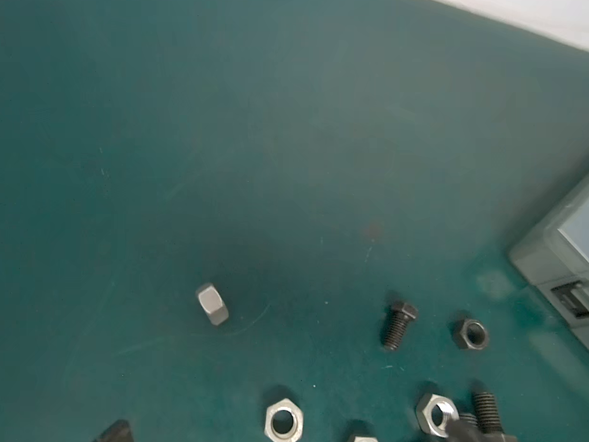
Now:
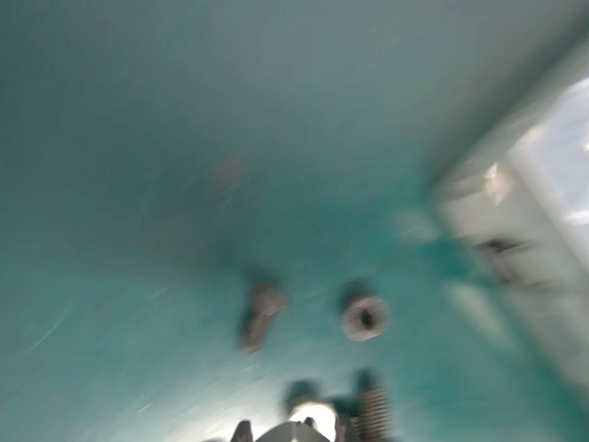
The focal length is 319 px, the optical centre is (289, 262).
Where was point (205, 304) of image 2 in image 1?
[357, 314]
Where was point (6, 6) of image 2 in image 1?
[252, 137]
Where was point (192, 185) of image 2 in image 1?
[349, 237]
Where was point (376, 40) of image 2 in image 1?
[458, 165]
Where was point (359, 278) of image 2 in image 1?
[464, 310]
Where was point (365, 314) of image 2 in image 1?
[469, 331]
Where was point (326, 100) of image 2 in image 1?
[430, 195]
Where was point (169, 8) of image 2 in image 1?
[338, 142]
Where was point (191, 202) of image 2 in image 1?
[349, 247]
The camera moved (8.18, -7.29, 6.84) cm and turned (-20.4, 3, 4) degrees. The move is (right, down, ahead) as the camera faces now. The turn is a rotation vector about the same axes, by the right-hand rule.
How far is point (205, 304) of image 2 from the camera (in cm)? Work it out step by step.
Match in image 1: (357, 314)
Lens distortion: small
With the camera's turn undone = (357, 314) rotated by (20.4, -3, -4) degrees = (339, 195)
Disparity in x = 339 − 205 = 134 px
Pixels from centre = 339 − 289 = 50 px
Depth = (focal length × move right − pixels from centre × move ahead) / disparity = (319 × 8.18 − 50 × 6.84) / 134 = (2609.42 − 342) / 134 = 2267.42 / 134 = 16.9 cm
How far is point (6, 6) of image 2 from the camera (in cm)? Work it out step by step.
Match in image 1: (252, 137)
Lens distortion: small, but non-square pixels can throw off triangulation
Depth ≈ 15.4 cm
